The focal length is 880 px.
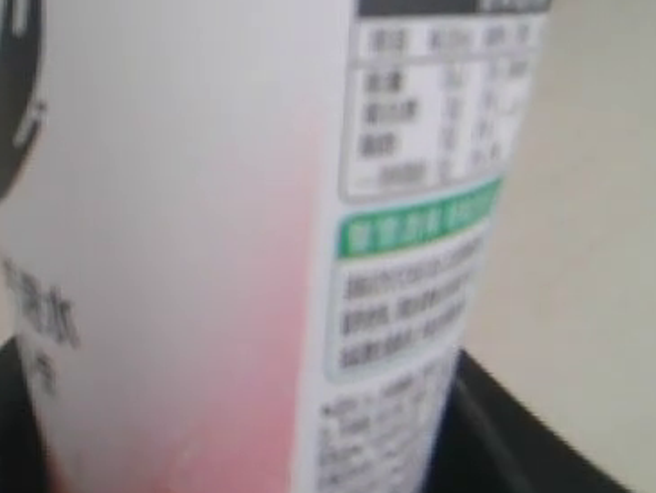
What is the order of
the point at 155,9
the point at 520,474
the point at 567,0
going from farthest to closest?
1. the point at 567,0
2. the point at 520,474
3. the point at 155,9

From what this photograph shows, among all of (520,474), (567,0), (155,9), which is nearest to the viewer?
(155,9)

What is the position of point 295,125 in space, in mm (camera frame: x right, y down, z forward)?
(-2, -8, 60)

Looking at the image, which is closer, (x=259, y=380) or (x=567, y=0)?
(x=259, y=380)

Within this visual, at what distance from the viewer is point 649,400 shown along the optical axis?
0.728 ft

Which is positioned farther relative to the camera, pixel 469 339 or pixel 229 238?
pixel 469 339

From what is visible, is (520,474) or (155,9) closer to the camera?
(155,9)

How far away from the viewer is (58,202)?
0.212 feet

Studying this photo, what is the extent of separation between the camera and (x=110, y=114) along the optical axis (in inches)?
2.34

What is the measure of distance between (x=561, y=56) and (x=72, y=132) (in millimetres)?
158

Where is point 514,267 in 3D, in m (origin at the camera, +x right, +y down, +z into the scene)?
(0.042, 0.004, 0.209)

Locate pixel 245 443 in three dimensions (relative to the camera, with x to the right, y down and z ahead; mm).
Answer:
(-7, 16, 73)

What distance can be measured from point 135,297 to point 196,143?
14 millimetres

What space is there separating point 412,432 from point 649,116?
0.469 ft

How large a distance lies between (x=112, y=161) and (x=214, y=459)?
2.7 cm

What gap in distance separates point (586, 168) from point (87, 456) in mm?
154

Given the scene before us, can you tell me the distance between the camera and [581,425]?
0.221m

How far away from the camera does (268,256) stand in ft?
0.210

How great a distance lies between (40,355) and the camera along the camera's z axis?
7.6cm

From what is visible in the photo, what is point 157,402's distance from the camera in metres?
0.071

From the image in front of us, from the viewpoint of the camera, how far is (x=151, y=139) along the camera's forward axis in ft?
0.196

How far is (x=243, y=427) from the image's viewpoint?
7.2cm
